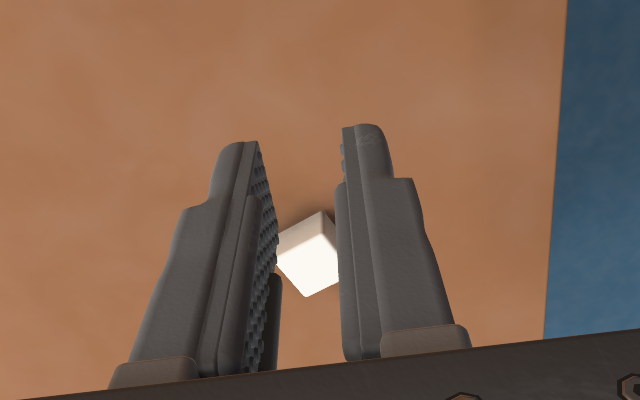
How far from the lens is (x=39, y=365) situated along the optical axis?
1.142 feet

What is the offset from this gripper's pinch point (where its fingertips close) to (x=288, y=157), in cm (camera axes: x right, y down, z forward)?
(-1.2, -1.5, 11.8)

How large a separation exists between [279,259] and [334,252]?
0.089 feet

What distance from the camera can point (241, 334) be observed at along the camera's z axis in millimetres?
91

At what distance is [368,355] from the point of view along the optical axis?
8.2 cm

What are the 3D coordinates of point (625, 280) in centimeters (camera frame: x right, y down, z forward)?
(77.7, 20.5, 145.2)

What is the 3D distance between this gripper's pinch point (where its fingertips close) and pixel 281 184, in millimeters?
127

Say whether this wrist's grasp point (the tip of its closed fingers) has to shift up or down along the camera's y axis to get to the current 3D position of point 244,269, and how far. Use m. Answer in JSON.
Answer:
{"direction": "down", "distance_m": 0.018}

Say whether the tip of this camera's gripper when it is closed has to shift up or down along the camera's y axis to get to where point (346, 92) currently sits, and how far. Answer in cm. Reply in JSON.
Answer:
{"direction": "up", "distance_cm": 4.2}

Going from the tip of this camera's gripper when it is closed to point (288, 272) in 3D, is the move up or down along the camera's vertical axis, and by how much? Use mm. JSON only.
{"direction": "down", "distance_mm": 41}

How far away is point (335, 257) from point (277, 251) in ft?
0.095

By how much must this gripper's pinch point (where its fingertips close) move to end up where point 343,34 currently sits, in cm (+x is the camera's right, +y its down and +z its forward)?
(1.3, -6.4, 8.7)

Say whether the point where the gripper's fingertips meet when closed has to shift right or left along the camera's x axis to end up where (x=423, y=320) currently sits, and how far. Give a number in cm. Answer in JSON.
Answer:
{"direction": "right", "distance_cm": 1.8}

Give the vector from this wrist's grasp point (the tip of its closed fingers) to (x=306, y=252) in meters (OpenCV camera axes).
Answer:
(-0.003, 0.031, 0.121)

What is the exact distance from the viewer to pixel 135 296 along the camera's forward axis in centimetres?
31.9

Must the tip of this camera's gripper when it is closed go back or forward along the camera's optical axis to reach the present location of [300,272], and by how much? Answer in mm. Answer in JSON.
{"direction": "forward", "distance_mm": 128}

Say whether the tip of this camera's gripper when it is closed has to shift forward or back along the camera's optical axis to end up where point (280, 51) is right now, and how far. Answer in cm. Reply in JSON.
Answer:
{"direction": "forward", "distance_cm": 9.1}

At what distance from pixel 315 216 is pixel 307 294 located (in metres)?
0.040

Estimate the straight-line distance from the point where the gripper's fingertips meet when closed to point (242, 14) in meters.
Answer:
0.113

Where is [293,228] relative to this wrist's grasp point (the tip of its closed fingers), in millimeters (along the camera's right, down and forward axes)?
(-10, 20, 135)
